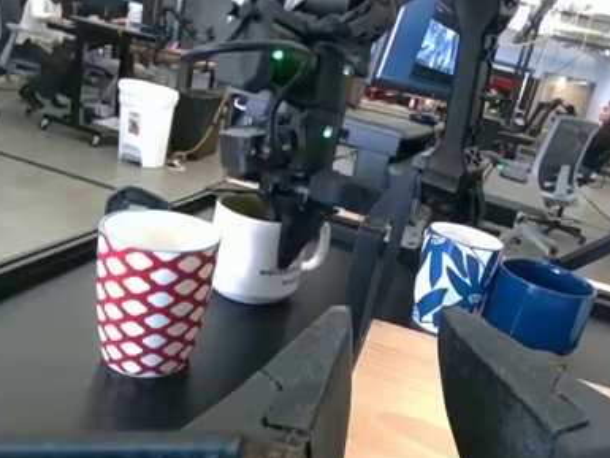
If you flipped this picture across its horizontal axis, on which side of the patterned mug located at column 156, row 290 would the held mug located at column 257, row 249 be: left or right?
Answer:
right
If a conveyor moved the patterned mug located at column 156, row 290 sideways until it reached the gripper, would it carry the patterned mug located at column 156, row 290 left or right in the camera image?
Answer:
right
